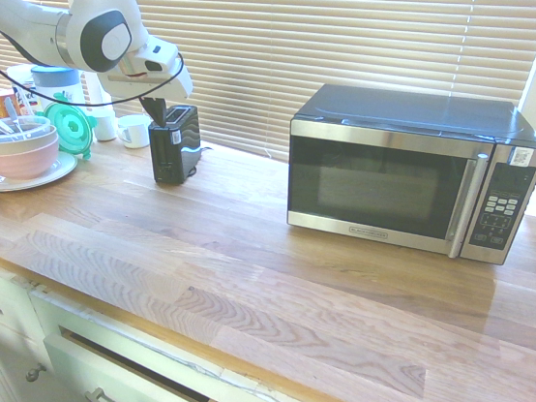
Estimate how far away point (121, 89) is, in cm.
81.4
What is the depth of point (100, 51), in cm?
60.6
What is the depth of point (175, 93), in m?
0.789
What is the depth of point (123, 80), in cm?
79.3
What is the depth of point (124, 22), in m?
0.634
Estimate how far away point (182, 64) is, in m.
0.758
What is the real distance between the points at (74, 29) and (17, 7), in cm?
9.6
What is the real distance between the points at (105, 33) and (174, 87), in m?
0.189
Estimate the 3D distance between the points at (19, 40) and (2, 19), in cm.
4.4
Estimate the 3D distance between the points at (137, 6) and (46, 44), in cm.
16.6
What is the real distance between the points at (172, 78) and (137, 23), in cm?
11.3
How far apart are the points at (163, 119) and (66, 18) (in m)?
0.306
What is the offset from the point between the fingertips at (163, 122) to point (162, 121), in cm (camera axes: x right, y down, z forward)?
0.1, 0.2, -1.9
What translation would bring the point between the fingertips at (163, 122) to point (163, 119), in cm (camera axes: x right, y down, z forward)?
0.7, -0.1, -2.6
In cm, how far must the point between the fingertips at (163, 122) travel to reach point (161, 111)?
4.8
